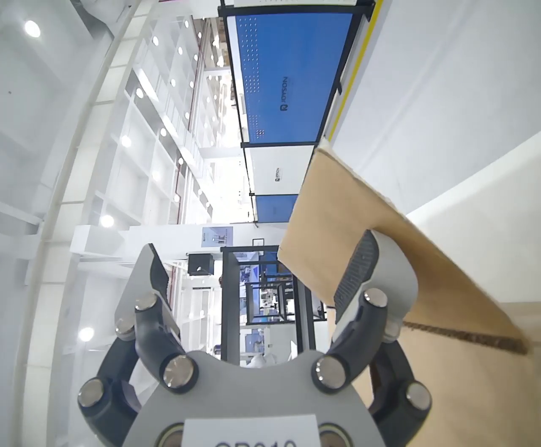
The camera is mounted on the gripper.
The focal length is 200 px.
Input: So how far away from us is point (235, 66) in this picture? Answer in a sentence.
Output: The estimated depth of point (235, 66) from the camera is 75.7 in.
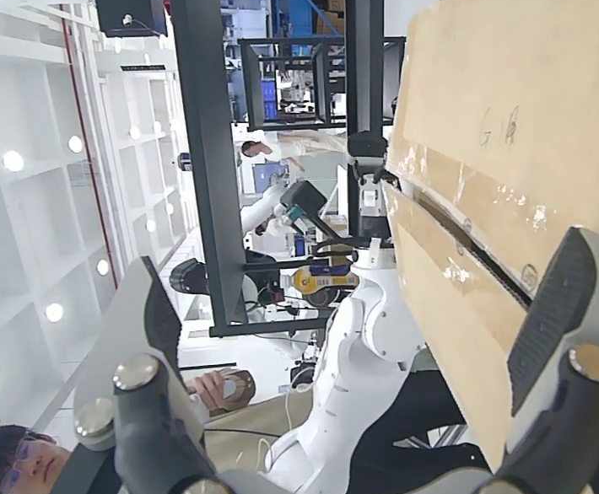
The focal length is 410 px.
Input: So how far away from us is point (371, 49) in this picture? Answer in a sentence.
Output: The estimated depth of point (371, 49) from the camera is 27.5 in.
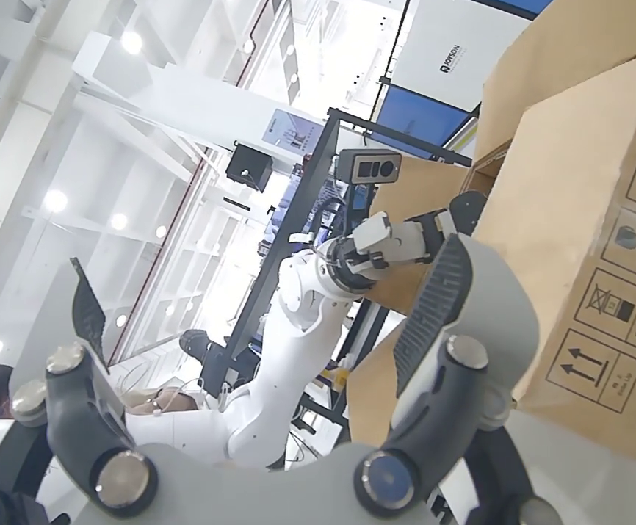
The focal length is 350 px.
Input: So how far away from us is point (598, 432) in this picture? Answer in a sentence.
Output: The estimated depth of point (598, 432) from the camera is 8.9 in.
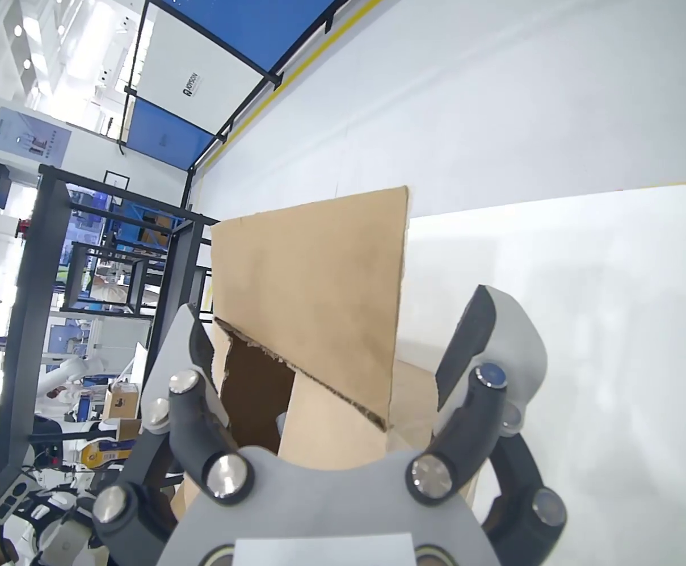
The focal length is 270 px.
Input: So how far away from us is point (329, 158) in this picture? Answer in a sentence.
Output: The estimated depth of point (329, 158) from the camera is 66.3 in.
